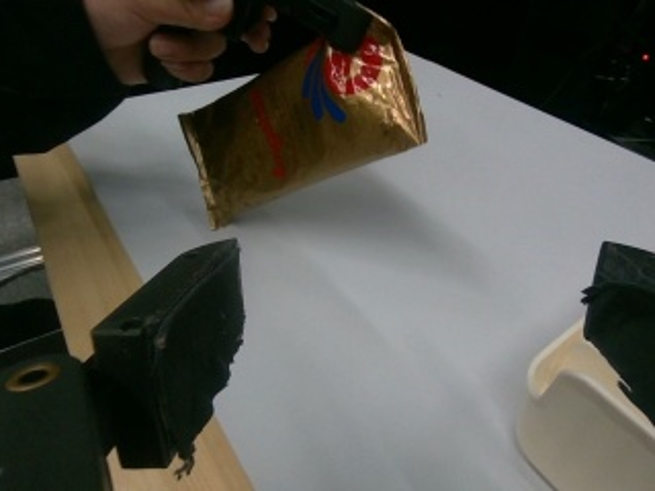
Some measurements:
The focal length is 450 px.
what is distance of the spot at 641,127 to the camera
In m, please.

1.798m

Compare the spot at 101,156 with the spot at 207,395: which one is closer to the camera?

The spot at 207,395

How far off is the spot at 477,144 from whoever took this picture in m?

0.474m

camera to the spot at 615,76 distance pls
In m, please.

1.564m

Does the spot at 613,95 appear deeper in the image than the spot at 107,144?

Yes

Distance from the spot at 613,95 to the spot at 615,76 in m?

0.090m

